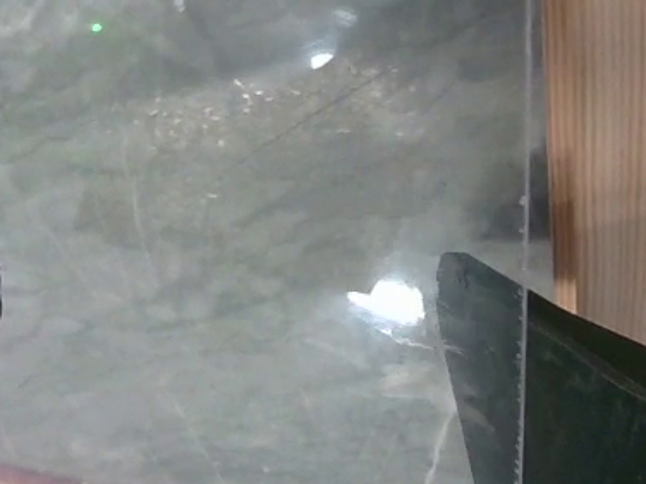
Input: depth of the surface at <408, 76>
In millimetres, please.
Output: Around 144 mm.
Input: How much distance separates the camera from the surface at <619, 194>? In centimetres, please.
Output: About 14.1 cm.
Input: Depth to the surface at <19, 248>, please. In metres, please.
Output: About 0.211 m from the camera.
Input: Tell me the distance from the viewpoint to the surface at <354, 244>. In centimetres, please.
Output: The camera is 17.3 cm from the surface at <354, 244>.
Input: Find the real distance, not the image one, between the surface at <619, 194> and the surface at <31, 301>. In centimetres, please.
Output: roughly 16.8 cm
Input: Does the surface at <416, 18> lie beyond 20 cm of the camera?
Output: no
